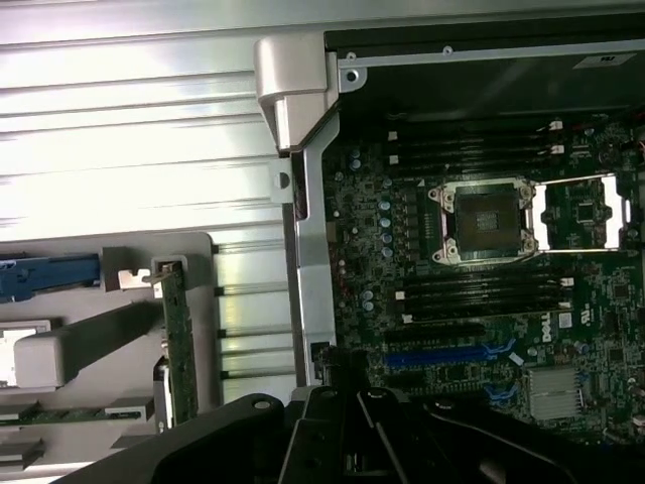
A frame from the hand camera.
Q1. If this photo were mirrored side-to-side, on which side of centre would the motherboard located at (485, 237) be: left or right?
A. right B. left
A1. B. left

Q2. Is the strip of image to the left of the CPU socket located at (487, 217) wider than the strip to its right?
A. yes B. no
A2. A. yes

